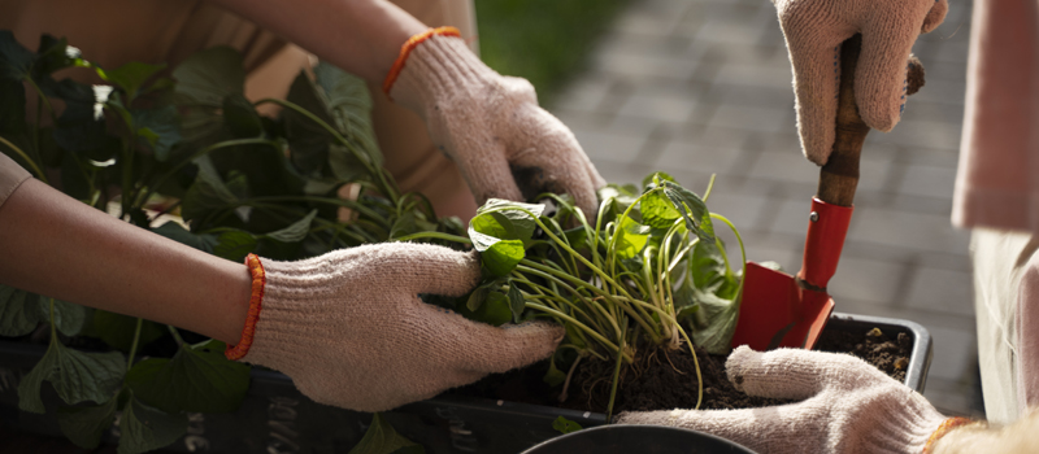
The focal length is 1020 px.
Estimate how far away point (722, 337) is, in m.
0.667
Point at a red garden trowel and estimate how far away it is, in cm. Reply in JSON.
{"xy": [824, 243], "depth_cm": 65.8}
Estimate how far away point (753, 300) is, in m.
0.698
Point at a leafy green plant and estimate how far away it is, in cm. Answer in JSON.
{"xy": [609, 274], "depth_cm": 67.3}
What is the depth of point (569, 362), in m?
0.677
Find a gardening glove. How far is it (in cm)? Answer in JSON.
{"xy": [377, 326], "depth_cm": 59.6}
